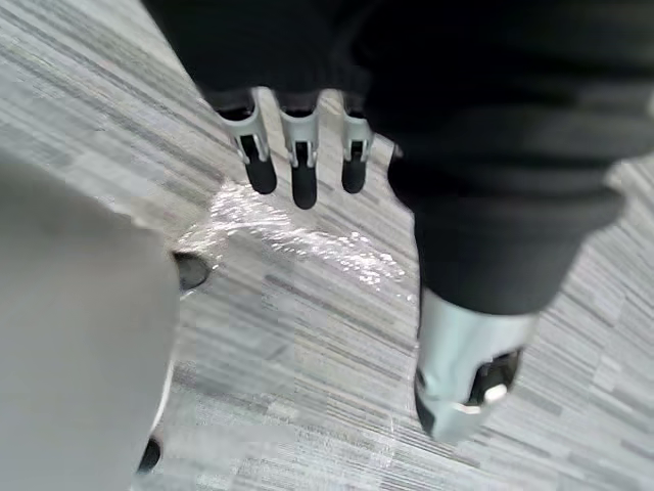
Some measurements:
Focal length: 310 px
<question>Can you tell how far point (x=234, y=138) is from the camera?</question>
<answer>13.6 centimetres.</answer>
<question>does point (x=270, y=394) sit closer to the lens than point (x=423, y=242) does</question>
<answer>No.</answer>
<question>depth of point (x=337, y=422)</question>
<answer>57.7 centimetres.</answer>
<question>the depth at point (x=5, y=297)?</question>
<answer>11.2 centimetres.</answer>
